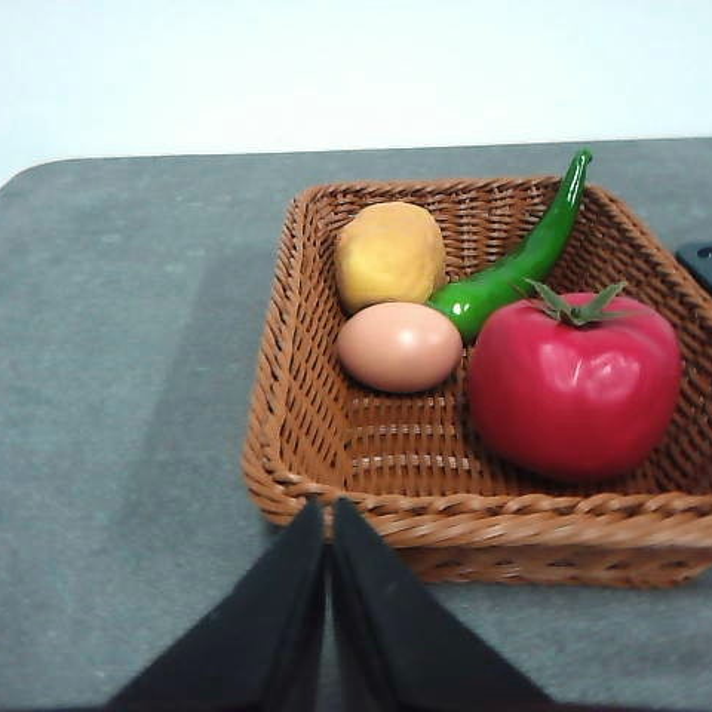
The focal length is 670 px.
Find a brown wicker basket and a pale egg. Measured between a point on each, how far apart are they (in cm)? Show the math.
Brown wicker basket: pixel (304, 447), depth ≈ 25.6 cm
Pale egg: pixel (399, 346), depth ≈ 30.7 cm
Difference in the image plane ≈ 5.7 cm
Depth difference = 30.7 − 25.6 = 5.1 cm
Straight-line distance = √(difference in the image plane² + depth difference²) = √(5.7² + 5.1²) = 7.6 cm
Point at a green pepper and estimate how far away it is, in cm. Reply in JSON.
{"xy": [518, 266], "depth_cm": 37.7}
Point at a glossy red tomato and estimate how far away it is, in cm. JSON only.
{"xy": [573, 383], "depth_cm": 23.7}
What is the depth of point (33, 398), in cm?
35.2
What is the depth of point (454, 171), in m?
0.647
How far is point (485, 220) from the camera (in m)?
0.434
